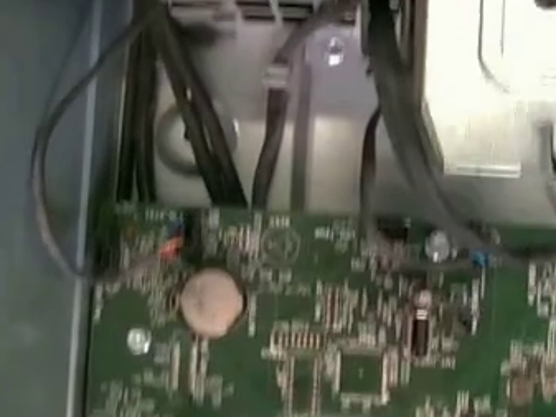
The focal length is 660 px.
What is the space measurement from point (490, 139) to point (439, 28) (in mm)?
24

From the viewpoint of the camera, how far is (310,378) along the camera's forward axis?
210mm

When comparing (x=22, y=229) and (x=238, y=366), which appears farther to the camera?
(x=238, y=366)

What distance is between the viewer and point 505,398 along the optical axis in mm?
204

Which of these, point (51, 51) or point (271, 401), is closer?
point (51, 51)

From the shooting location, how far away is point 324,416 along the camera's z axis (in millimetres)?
209

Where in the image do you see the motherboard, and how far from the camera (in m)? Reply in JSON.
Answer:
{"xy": [342, 365], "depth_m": 0.209}

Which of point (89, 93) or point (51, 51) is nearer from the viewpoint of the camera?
point (51, 51)

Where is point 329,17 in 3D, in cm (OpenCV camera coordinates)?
(1.6, -5.8, 19.7)

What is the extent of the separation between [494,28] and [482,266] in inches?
3.84

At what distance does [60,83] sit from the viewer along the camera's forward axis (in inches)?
7.49

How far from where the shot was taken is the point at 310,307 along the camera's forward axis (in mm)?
211

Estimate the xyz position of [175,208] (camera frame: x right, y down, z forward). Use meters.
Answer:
(-0.033, 0.000, 0.215)

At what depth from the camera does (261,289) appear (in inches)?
8.35

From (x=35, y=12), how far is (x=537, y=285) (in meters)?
0.167

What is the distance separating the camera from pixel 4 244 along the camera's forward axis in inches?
6.53

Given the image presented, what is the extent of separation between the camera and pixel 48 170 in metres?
0.186

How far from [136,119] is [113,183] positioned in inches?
0.95
